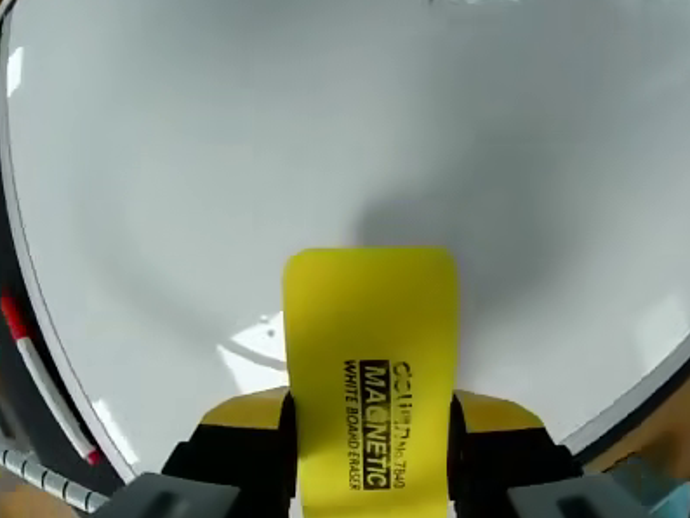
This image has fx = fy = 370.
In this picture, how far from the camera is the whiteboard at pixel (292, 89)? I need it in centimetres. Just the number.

17.4

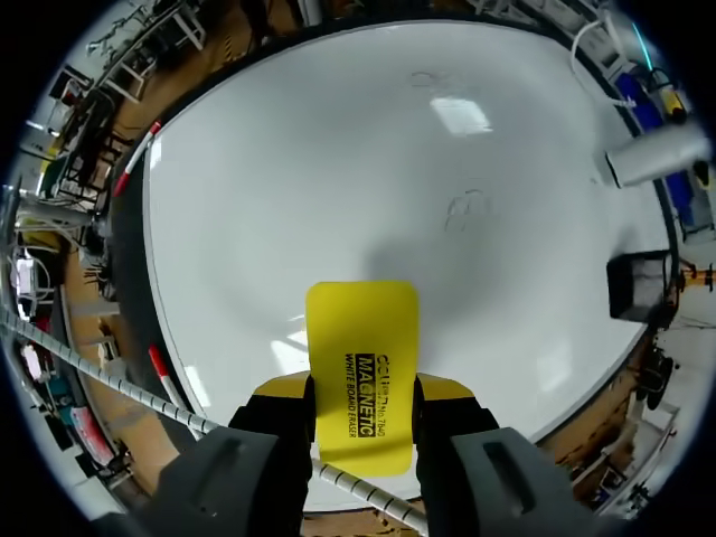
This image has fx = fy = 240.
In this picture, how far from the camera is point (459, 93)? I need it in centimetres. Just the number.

18.8

